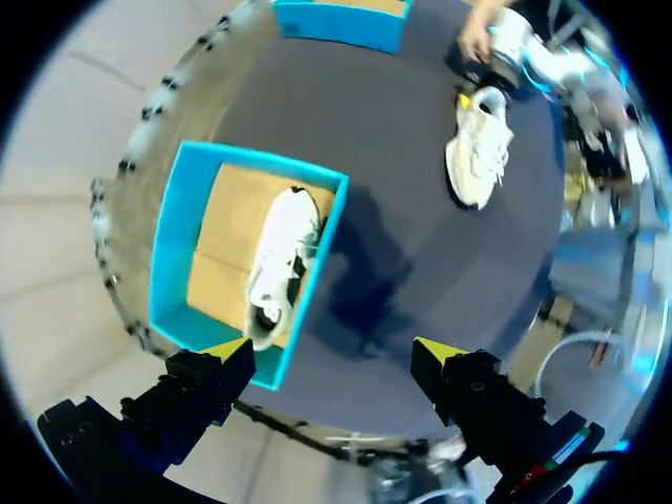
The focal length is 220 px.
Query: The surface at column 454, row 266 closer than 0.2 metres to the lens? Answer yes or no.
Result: no
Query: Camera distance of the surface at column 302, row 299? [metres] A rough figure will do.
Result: 0.31
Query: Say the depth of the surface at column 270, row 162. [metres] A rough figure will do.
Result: 0.30
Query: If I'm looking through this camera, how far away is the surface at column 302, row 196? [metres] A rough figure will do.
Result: 0.37
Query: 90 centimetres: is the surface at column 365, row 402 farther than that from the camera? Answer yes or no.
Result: no
